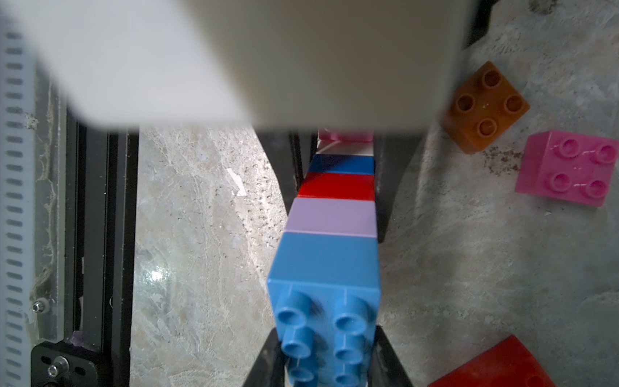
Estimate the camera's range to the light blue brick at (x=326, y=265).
7.3 cm
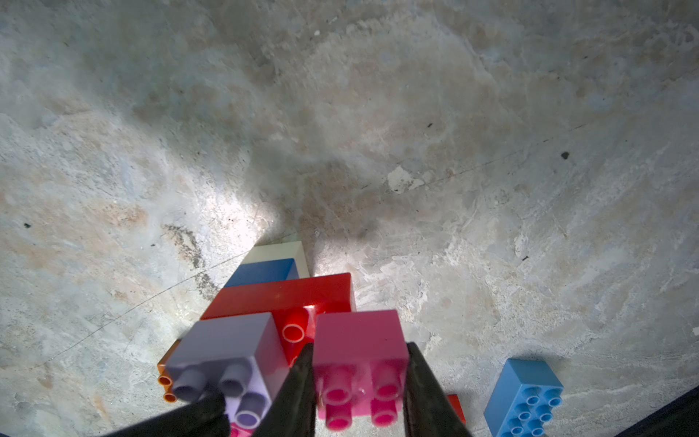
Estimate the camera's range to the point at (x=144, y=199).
14.1 cm
